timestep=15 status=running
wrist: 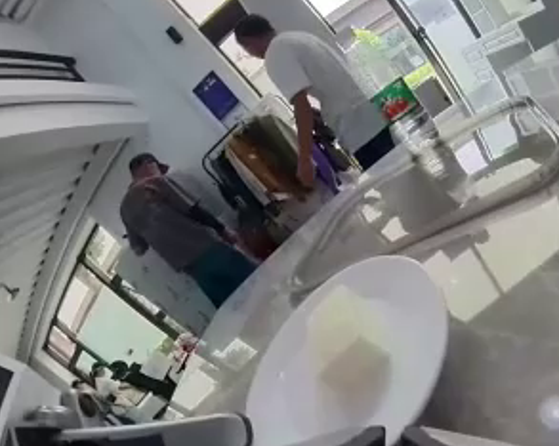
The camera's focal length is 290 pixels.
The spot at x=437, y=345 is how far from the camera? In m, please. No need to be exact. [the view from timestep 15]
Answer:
~0.1 m
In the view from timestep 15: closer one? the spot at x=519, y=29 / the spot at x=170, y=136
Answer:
the spot at x=519, y=29
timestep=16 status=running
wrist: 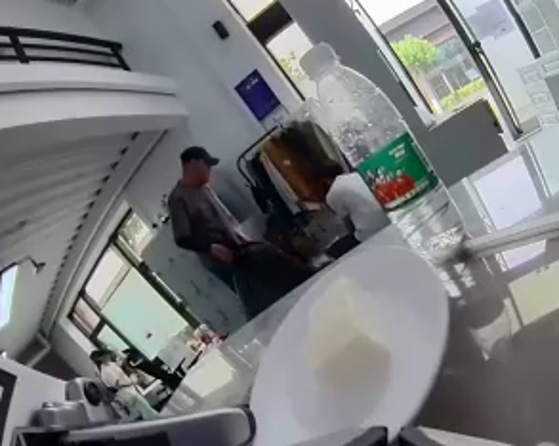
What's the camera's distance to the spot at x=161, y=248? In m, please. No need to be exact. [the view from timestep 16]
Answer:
~3.4 m
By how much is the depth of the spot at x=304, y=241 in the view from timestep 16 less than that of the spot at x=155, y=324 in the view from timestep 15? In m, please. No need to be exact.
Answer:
1.4 m
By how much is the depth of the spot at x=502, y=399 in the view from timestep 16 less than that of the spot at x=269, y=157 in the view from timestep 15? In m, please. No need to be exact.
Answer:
2.9 m
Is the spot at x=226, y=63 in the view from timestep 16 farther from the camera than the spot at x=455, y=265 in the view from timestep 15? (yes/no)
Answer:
yes
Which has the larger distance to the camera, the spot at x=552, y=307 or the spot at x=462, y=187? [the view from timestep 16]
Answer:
the spot at x=462, y=187
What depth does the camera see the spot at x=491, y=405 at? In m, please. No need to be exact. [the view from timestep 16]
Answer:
~0.1 m
